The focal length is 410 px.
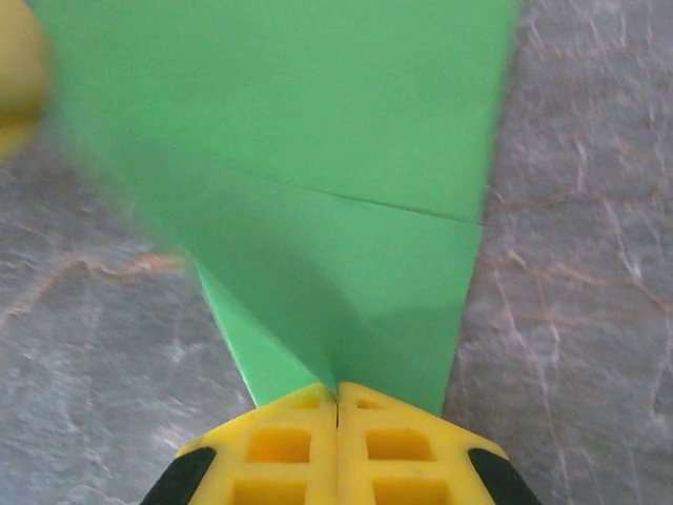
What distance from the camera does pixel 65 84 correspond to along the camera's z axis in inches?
5.39

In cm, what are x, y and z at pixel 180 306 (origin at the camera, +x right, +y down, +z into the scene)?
(-4.4, 1.6, 11.1)

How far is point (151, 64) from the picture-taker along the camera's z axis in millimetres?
133

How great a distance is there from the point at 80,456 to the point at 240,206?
78 mm

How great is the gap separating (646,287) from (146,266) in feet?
0.411

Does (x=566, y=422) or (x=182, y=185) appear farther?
(x=182, y=185)

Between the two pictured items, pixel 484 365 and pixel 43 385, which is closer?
pixel 484 365

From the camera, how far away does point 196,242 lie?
113mm

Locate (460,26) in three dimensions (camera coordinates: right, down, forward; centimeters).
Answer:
(3.2, -6.0, 11.0)

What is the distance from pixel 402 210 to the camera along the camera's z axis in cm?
9.9

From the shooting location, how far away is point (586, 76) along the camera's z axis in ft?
0.342

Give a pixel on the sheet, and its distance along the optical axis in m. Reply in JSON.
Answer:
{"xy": [347, 210], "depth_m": 0.101}

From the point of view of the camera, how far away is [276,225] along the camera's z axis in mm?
106

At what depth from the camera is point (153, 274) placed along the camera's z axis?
11.5 cm

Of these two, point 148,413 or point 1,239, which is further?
point 1,239

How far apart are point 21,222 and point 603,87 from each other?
17.3 cm

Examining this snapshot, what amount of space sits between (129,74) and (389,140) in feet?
0.303

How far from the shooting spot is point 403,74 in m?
0.108
